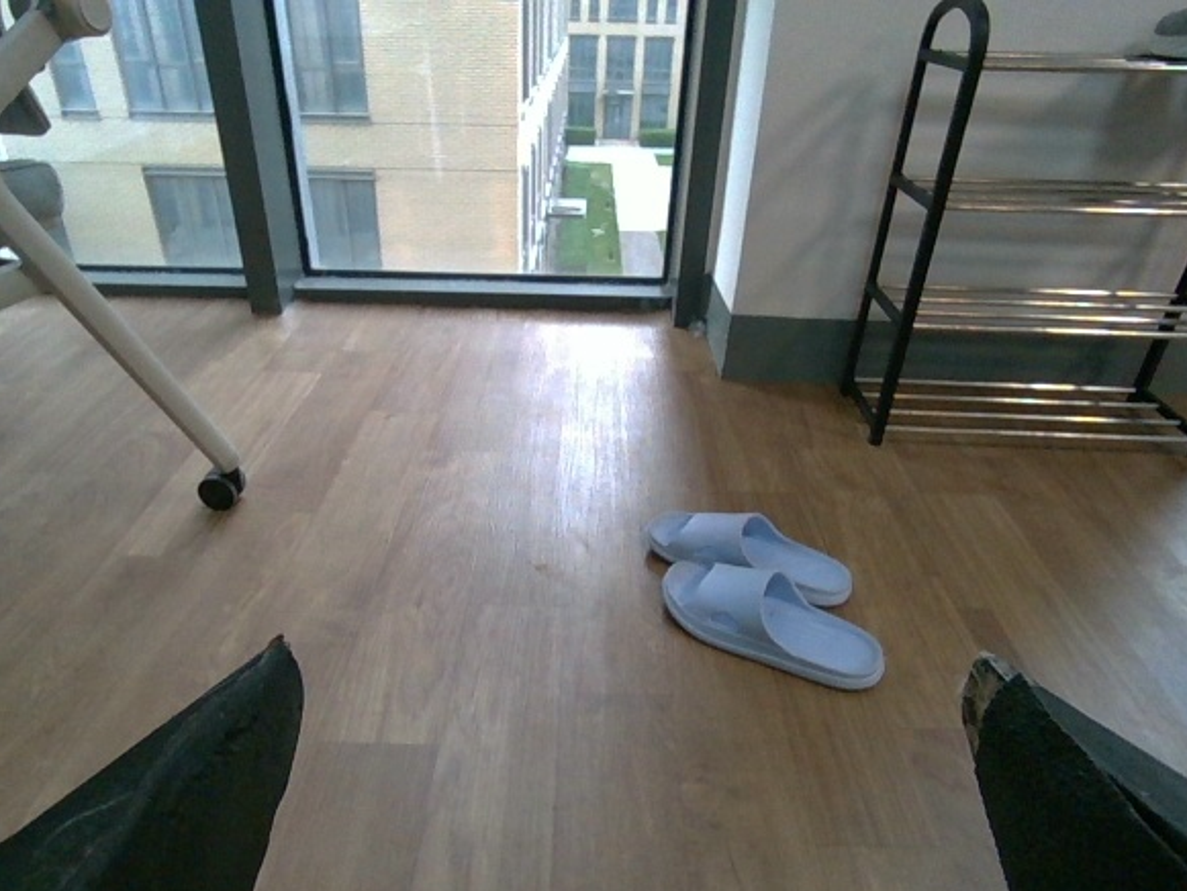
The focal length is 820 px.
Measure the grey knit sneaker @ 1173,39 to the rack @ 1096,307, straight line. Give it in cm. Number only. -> 37.8
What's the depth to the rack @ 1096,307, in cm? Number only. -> 127.8
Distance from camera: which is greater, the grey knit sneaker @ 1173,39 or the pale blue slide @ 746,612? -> grey knit sneaker
